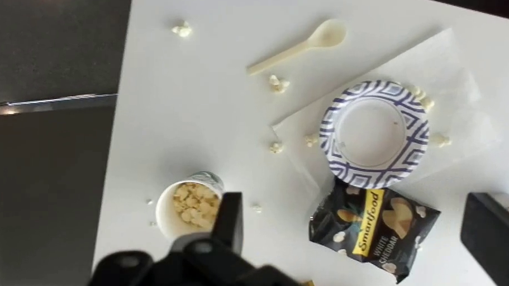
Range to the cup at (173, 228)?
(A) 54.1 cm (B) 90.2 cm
A
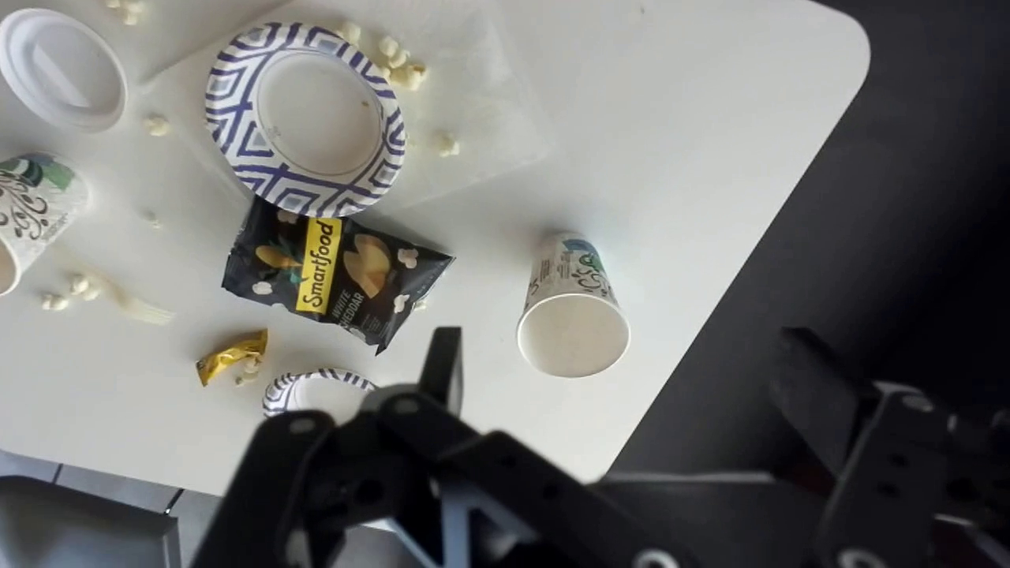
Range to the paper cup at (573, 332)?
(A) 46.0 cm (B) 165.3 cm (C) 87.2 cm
A
